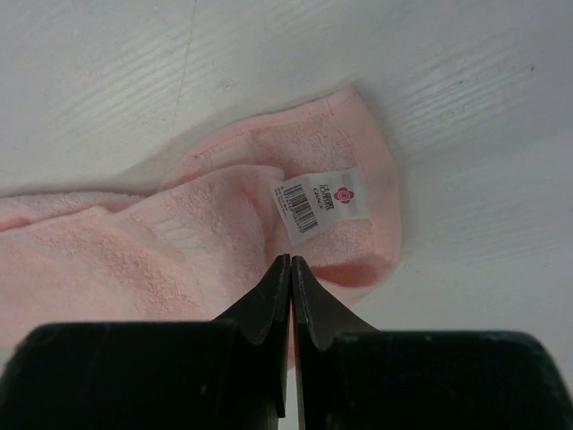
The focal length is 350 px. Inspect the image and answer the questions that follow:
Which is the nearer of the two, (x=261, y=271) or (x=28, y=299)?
(x=261, y=271)

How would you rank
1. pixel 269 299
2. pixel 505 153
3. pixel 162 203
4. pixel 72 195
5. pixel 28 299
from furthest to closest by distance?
pixel 28 299
pixel 72 195
pixel 162 203
pixel 505 153
pixel 269 299

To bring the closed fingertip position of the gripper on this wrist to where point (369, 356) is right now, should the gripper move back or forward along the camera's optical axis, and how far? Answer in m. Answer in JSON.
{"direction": "back", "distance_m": 0.117}

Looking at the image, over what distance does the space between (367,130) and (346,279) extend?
0.09m

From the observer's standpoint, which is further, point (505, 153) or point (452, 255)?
point (452, 255)

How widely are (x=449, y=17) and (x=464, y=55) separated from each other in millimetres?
15

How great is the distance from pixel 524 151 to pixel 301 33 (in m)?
0.11

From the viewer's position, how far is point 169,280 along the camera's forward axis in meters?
0.22

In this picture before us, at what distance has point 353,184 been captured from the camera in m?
0.17

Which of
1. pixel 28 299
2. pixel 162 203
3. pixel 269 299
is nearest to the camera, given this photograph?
pixel 269 299

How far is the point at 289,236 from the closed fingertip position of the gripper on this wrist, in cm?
4.1

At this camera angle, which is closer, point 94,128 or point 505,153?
point 505,153

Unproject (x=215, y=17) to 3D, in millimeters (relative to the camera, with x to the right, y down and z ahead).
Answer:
(-33, -84, 145)

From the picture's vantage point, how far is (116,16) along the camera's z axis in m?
0.15

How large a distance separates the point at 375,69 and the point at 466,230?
0.299 feet

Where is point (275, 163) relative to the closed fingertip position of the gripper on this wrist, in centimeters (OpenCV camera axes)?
(-0.8, -4.6, 2.7)

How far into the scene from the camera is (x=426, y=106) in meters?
0.15

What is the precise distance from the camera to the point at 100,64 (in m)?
0.16

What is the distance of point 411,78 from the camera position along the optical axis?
0.472ft

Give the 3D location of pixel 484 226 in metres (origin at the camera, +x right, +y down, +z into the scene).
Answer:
(0.094, 0.003, 0.173)

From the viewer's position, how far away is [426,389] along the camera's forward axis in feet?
0.10

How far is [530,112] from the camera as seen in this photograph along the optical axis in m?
0.14

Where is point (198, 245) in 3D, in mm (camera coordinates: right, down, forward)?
(-51, 14, 189)

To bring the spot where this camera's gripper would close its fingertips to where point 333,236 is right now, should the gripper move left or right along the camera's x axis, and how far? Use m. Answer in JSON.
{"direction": "right", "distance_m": 0.023}

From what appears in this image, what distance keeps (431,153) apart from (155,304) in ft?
0.62

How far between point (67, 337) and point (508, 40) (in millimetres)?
162

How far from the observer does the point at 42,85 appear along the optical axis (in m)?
0.17
